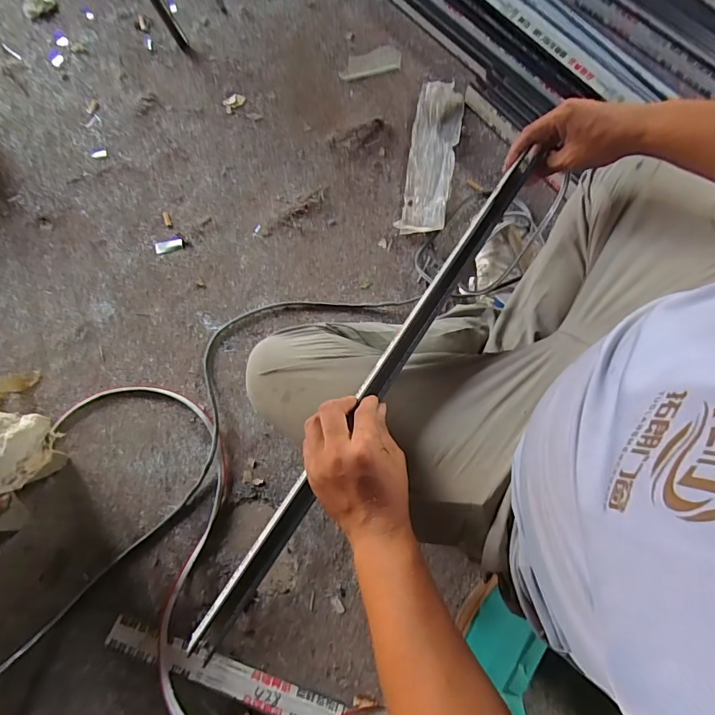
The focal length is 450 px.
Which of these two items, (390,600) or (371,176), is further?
(371,176)

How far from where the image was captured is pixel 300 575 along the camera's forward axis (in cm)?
70.6

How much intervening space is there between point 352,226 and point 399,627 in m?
0.74

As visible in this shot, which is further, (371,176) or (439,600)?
(371,176)

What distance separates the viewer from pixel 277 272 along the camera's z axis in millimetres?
876

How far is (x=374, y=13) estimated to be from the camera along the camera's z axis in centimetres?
108.1

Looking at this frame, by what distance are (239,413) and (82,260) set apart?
0.45 metres

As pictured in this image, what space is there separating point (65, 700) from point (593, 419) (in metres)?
0.83

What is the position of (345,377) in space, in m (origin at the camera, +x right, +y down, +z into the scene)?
(-0.015, 0.025, 0.532)

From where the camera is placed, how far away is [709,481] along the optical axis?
0.18m

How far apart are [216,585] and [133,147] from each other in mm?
898

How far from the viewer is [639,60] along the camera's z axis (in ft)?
3.37

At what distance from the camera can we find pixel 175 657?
638 mm

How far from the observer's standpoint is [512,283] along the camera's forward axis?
2.574ft

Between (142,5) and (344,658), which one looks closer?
(344,658)

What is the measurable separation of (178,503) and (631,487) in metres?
0.70

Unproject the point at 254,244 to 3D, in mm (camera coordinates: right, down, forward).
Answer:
(-208, -222, 898)

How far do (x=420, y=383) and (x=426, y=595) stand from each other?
236 millimetres

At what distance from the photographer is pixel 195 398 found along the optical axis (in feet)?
2.62

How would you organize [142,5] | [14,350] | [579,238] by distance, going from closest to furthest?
1. [579,238]
2. [14,350]
3. [142,5]

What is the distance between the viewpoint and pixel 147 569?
2.288ft

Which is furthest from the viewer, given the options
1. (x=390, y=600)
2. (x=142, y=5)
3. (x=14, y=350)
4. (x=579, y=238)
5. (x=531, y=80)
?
(x=142, y=5)

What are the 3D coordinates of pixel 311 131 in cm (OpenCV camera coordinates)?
(-10.2, -48.4, 98.4)
